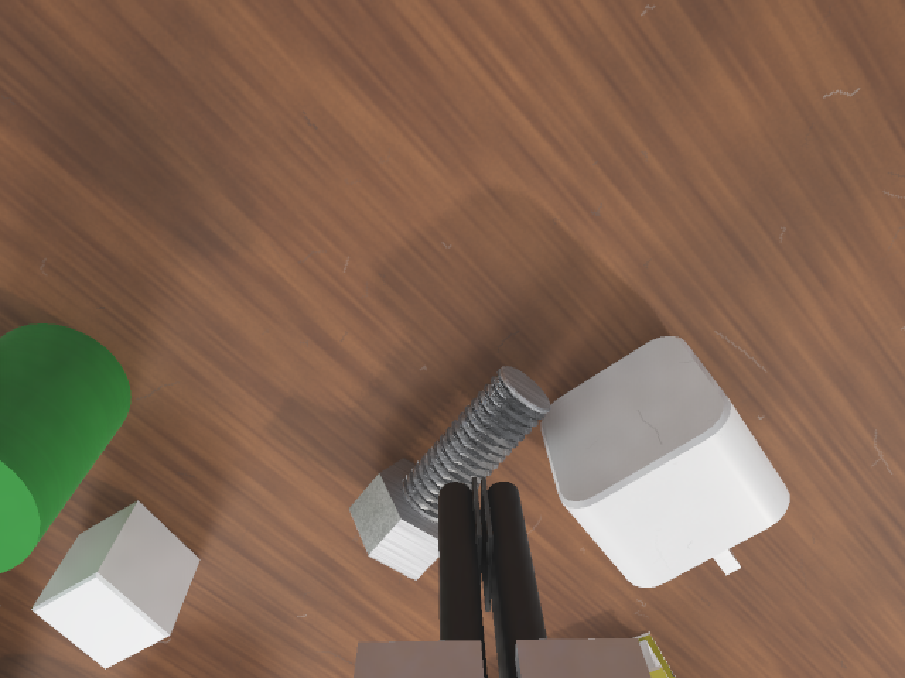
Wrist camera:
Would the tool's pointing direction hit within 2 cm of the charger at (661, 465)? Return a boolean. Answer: False
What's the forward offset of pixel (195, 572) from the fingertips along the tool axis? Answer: About 5.2 cm
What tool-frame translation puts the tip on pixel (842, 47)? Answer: Right 7.9 cm, up 8.5 cm, forward 4.4 cm
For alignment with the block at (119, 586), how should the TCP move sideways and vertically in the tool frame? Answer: Left 8.6 cm, down 3.8 cm
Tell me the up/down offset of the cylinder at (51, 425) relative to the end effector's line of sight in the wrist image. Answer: Up 1.2 cm
